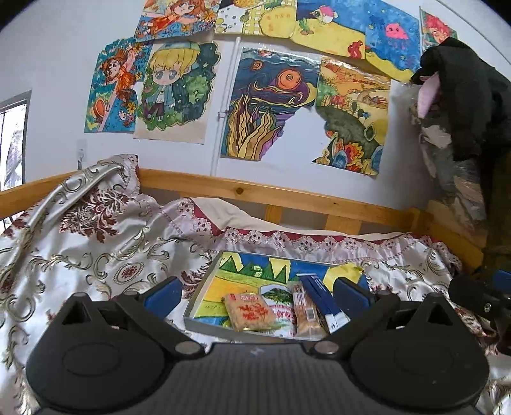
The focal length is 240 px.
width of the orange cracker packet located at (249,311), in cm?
approx. 7.8cm

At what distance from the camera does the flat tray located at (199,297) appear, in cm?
approx. 44.4cm

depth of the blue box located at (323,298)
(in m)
approx. 0.407m

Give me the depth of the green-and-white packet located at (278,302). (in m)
approx. 0.443m

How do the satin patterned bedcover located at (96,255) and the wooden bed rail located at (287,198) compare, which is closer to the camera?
the satin patterned bedcover

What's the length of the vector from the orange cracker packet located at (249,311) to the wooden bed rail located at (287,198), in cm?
approx. 38.8cm

